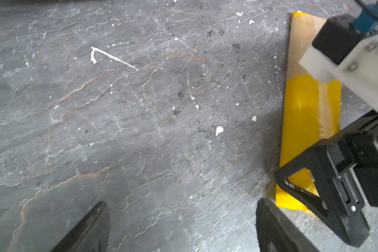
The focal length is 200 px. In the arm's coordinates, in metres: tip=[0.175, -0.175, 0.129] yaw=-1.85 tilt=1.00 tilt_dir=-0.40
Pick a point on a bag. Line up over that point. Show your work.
Bag: pixel (309, 115)
Where the gripper would land: (161, 220)
Gap right in the image ≈ 0.166 m
Gap up in the image ≈ 0.102 m
Image right, in the arm's axes = (cos(yaw), sin(yaw)) = (cos(-1.85), sin(-1.85)) = (-0.276, -0.961)
Image up, in the arm's axes = (-sin(yaw), cos(yaw)) = (0.961, -0.276)
Move = gap right × image right + gap up × image up = 0.166 × (-0.276, -0.961) + 0.102 × (0.961, -0.276) = (0.052, -0.188) m
Goal = tip + move = (0.175, -0.175) + (0.052, -0.188) = (0.227, -0.363) m
Distance to move = √(0.052² + (-0.188)²) = 0.195 m
Lined up before moving (within 0.02 m)? 0.195 ≥ 0.02, so no
